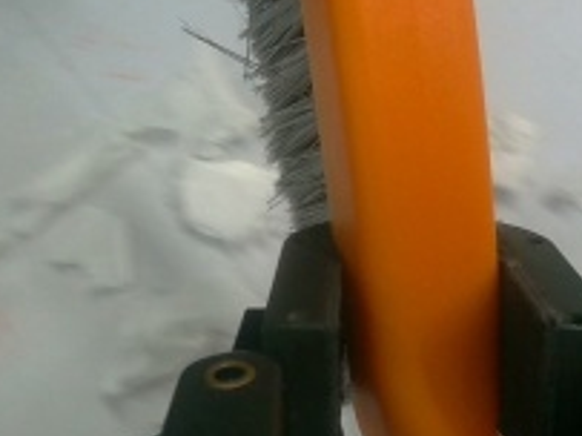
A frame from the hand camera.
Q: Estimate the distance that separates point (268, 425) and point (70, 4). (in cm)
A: 35.2 centimetres
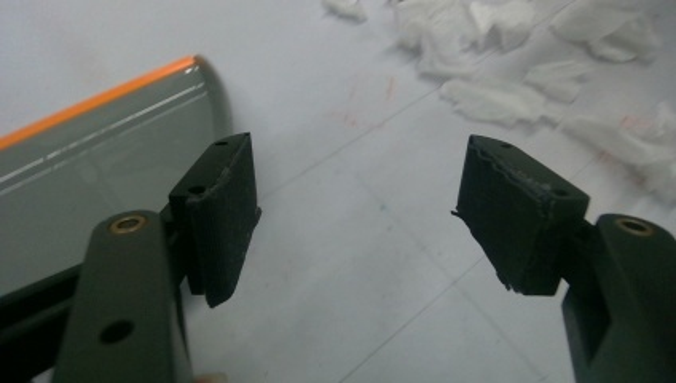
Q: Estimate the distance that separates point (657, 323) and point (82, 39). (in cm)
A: 33.0 centimetres
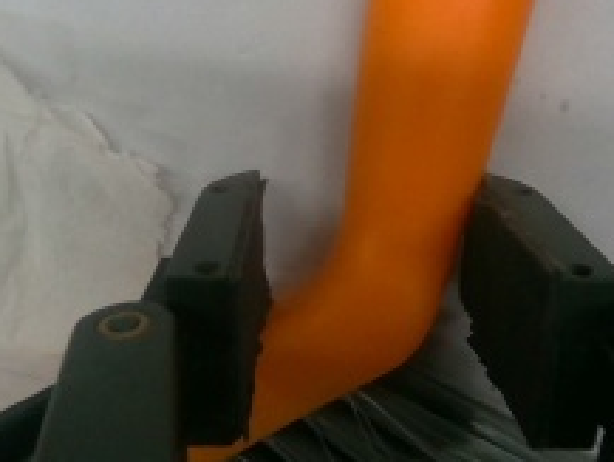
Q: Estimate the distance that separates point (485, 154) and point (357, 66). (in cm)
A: 2.7 centimetres
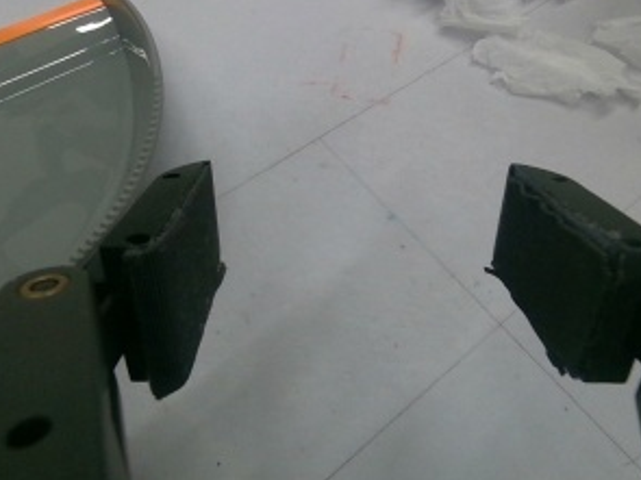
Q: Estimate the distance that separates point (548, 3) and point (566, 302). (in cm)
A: 18.7 centimetres
